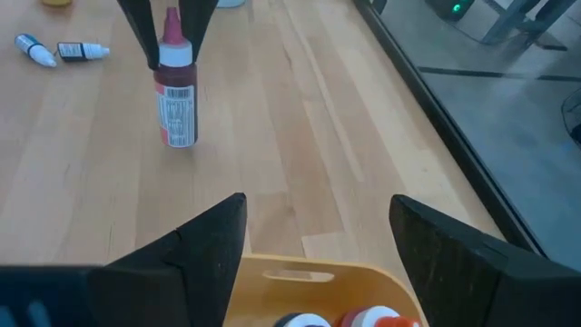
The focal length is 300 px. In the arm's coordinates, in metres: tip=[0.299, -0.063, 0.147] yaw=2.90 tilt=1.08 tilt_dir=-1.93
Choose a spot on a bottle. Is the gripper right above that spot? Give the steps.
Bottle: pixel (174, 75)
Spot straight below the gripper: (258, 314)
Error right in the image ≈ -0.093 m
Error up in the image ≈ 0.149 m
Image right, in the arm's axes = (cos(yaw), sin(yaw)) = (cos(2.90), sin(2.90)) = (-0.971, 0.239)
Image up, in the arm's axes = (-sin(yaw), cos(yaw)) = (-0.239, -0.971)
Move = error right × image right + error up × image up = -0.093 × (-0.971, 0.239) + 0.149 × (-0.239, -0.971) = (0.055, -0.167) m
New position = tip + move = (0.299, -0.063) + (0.055, -0.167) = (0.354, -0.230) m
Distance to move = √(0.055² + (-0.167)²) = 0.176 m
Lined up (within 0.02 m)? 0.176 ≥ 0.02, so no
